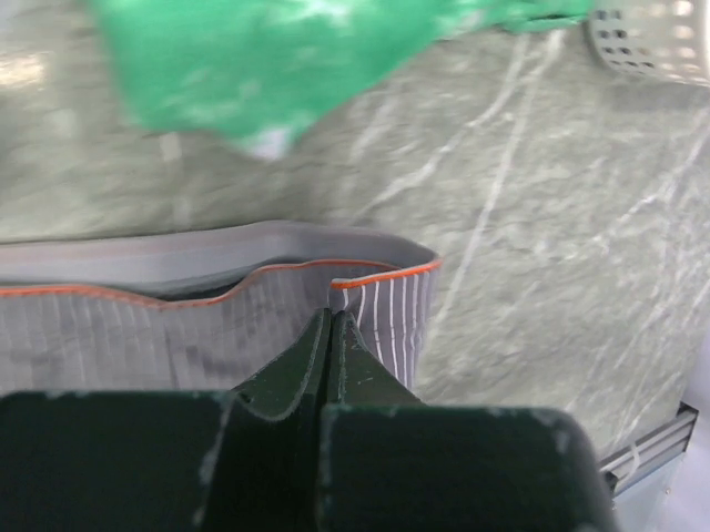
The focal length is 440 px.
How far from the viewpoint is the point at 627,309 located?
42.3 centimetres

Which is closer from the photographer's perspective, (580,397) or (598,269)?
(598,269)

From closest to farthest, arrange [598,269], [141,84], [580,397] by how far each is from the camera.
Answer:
[141,84]
[598,269]
[580,397]

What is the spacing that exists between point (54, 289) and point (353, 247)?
133mm

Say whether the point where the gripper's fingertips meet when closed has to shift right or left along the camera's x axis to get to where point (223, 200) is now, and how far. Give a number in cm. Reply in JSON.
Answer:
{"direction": "left", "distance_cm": 5.5}

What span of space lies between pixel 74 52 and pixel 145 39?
0.042 metres

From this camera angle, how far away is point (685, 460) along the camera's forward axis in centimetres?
64.5

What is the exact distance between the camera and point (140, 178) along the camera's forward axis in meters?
0.184

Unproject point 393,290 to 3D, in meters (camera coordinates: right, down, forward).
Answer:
(0.017, 0.010, 0.190)

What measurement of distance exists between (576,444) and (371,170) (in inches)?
8.47

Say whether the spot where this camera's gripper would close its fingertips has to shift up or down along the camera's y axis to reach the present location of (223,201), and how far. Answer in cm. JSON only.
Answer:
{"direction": "up", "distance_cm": 4.9}

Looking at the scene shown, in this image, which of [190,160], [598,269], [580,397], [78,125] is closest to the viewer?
[78,125]

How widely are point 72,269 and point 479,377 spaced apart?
0.935 feet

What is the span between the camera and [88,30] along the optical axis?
159mm

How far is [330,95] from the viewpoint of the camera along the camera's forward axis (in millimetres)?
179

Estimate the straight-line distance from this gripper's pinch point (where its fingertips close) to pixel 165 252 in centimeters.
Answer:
9.5

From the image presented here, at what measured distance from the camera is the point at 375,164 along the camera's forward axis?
23.6 cm

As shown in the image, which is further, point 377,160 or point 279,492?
point 377,160

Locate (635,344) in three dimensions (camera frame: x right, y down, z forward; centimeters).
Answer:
(29.9, 8.0, 45.6)

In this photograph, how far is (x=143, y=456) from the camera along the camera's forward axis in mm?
31

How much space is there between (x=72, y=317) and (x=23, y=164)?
65 millimetres

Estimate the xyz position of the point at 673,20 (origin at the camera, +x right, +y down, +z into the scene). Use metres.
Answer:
(0.163, -0.126, 0.218)

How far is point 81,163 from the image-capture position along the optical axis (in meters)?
0.172

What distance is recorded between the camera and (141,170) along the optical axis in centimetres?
18.3

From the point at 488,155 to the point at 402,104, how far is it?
0.074 meters

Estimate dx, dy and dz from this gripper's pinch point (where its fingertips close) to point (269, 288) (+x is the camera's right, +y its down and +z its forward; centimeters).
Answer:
(-3.7, -0.8, 6.9)
